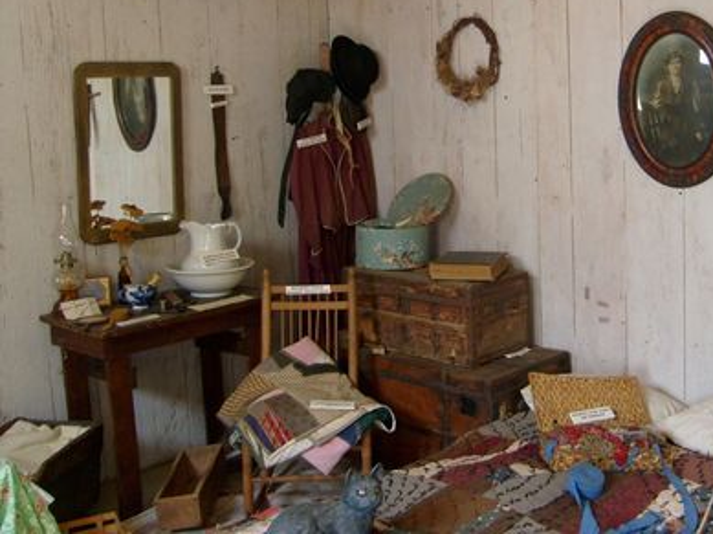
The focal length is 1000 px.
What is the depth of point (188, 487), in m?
3.635
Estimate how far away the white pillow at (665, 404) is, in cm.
354.5
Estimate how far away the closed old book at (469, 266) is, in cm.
388.8
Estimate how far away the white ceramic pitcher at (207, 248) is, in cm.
403.5
